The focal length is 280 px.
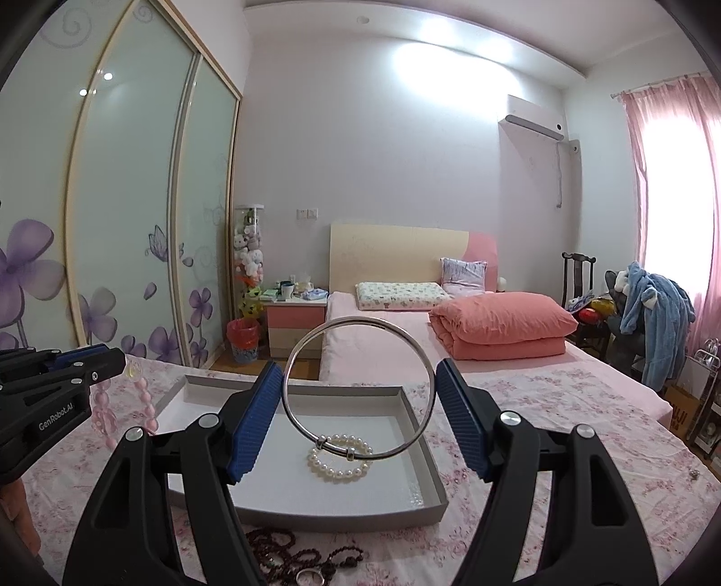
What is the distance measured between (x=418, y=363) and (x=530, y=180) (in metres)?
2.294

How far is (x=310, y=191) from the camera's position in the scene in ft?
7.014

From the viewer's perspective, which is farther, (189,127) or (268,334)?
(268,334)

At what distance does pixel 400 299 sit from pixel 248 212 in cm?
133.2

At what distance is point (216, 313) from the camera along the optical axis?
1.942 m

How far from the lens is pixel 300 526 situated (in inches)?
6.40

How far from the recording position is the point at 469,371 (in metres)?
1.067

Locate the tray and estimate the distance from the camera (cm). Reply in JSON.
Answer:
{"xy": [424, 451], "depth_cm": 24.9}

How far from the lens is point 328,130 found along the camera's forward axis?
6.706ft

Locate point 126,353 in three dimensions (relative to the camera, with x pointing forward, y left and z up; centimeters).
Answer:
(92.2, 107.8, -27.9)

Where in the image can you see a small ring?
(311,576)

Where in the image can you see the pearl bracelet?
[341,467]

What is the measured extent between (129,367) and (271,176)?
7.430 feet

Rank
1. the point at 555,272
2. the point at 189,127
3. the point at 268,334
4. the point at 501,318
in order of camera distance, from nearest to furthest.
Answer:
1. the point at 501,318
2. the point at 189,127
3. the point at 268,334
4. the point at 555,272

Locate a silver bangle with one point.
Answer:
(289,392)

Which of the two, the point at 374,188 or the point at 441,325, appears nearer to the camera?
the point at 441,325

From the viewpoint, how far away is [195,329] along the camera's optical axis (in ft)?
5.276

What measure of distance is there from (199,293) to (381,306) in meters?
1.251

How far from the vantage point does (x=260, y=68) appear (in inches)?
72.66

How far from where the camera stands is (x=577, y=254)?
193.2 centimetres

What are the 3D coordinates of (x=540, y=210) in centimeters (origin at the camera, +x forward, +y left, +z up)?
(229.0, -182.4, 83.0)

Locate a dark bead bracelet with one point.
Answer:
[289,557]
